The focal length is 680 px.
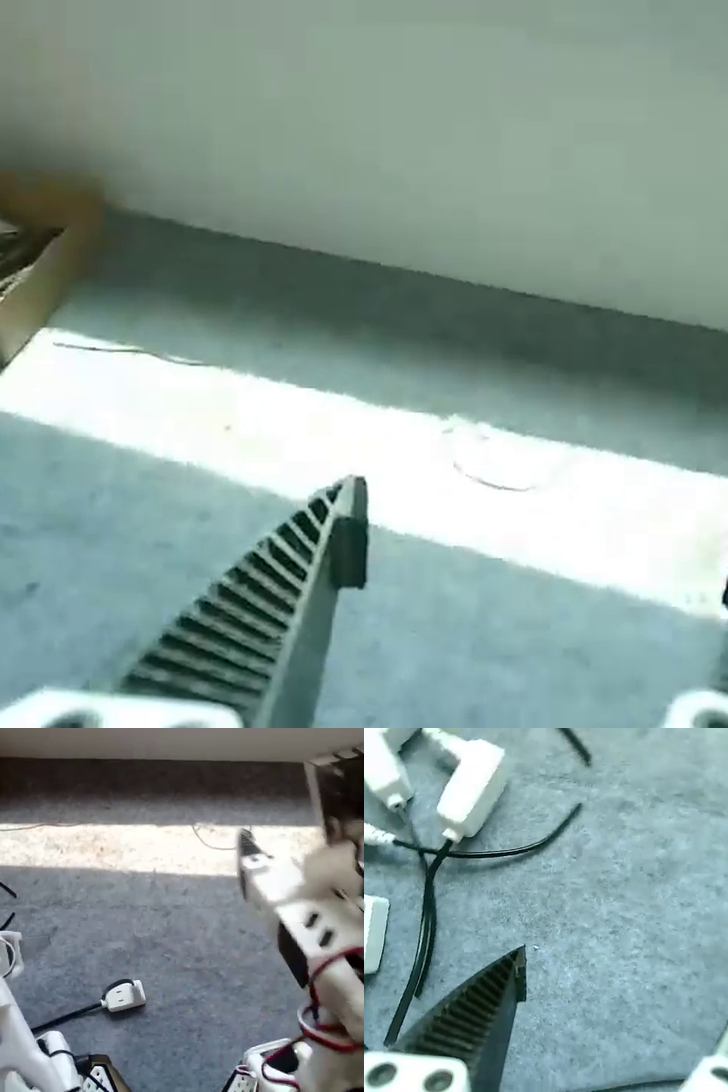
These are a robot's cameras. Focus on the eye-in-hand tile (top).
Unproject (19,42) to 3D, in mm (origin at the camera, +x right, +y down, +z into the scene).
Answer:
(-259, -243, 542)

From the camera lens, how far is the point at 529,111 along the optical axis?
445mm

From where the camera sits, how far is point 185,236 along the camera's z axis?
0.597 metres

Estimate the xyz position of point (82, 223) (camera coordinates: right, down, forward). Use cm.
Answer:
(-22.7, -11.4, 57.9)

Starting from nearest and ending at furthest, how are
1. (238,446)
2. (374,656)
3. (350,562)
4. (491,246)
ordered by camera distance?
(350,562) < (374,656) < (238,446) < (491,246)

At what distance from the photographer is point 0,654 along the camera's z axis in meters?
0.390

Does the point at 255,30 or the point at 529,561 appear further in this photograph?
the point at 255,30

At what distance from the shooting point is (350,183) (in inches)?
21.01

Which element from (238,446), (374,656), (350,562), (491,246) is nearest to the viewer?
(350,562)

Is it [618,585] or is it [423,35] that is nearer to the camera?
[618,585]

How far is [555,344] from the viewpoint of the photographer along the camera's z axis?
1.670 feet

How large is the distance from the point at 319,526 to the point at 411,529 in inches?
12.63

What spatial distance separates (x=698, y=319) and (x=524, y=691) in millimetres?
319

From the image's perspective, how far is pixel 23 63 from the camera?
555 mm

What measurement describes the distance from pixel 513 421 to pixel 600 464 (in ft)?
0.211

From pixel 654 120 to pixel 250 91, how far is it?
0.920 ft

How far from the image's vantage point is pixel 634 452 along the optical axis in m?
0.448

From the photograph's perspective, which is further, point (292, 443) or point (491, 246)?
point (491, 246)

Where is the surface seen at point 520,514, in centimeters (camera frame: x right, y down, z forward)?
(9.9, 9.5, 42.4)

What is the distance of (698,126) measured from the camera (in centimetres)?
41.6

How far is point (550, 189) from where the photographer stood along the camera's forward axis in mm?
480

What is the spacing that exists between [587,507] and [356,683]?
0.176 meters
